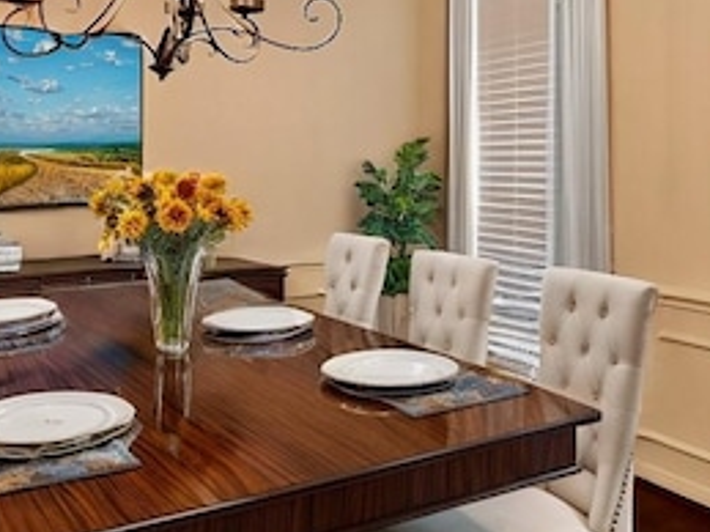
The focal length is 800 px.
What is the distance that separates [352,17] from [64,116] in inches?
69.4

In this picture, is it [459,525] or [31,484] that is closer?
[31,484]

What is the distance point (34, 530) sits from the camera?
45.5 inches

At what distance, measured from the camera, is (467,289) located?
2528mm

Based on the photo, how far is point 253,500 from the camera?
4.14 ft

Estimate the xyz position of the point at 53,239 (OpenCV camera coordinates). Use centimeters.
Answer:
(-146, -15, 387)

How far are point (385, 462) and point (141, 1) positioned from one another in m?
3.23

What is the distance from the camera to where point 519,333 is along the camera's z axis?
166 inches

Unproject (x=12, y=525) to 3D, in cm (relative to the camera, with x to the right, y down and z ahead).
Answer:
(-47, 35, 117)

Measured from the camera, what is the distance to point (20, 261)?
11.9 feet

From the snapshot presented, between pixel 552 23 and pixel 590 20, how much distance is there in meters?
0.25

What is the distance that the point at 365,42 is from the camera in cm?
463

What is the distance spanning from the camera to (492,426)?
1.55m

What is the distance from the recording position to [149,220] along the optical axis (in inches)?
71.7

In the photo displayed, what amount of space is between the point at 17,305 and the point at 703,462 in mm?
2615

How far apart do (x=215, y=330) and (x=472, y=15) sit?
9.32ft

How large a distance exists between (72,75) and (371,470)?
10.0ft

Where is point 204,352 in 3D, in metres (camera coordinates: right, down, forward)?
(-0.39, 0.21, 2.12)

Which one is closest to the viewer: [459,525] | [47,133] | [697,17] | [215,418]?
[215,418]

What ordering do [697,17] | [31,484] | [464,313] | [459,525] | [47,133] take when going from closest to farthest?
[31,484] → [459,525] → [464,313] → [697,17] → [47,133]

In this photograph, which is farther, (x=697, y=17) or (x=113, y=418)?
(x=697, y=17)

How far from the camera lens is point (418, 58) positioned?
4835mm

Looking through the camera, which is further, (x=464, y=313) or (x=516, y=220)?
(x=516, y=220)
